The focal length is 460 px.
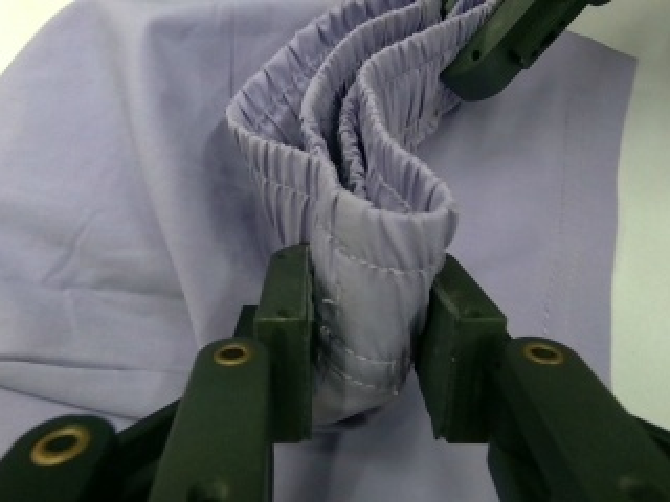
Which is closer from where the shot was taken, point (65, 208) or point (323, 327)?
point (323, 327)

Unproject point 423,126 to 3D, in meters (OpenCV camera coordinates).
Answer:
(0.032, -0.045, 0.164)

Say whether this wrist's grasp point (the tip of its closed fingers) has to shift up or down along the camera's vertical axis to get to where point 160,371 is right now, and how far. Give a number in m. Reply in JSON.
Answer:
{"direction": "down", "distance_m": 0.027}

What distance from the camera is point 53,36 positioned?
18.5 centimetres

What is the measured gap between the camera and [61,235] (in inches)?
5.87

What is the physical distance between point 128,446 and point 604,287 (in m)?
0.15

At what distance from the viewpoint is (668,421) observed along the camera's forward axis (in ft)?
0.42

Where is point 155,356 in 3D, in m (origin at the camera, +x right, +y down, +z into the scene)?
(-0.052, 0.031, 0.131)

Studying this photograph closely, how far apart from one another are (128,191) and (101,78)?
54 millimetres

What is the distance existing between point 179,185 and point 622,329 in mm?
143

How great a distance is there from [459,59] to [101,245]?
5.08 inches

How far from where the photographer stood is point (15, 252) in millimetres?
145

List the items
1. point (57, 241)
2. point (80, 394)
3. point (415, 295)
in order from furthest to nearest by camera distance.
point (57, 241) > point (80, 394) > point (415, 295)

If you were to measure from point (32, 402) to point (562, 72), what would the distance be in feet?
0.74

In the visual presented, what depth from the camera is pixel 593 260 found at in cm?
15.3

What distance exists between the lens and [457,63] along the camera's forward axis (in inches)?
5.54

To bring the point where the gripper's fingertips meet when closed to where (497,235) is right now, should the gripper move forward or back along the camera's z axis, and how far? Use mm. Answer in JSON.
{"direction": "forward", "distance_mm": 43}

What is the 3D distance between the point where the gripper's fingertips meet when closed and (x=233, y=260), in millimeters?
37

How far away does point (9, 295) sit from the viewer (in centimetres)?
13.8

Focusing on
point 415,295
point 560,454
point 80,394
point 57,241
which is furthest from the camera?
point 57,241

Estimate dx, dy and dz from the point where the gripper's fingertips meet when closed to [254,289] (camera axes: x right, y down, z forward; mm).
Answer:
(-28, 3, 9)

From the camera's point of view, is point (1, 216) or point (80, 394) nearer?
point (80, 394)

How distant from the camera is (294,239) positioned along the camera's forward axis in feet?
0.35

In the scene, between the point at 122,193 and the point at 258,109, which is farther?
the point at 122,193

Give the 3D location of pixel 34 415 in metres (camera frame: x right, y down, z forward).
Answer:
(-0.083, 0.046, 0.122)

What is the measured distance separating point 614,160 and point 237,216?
14.1 cm

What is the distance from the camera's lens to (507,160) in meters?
0.17
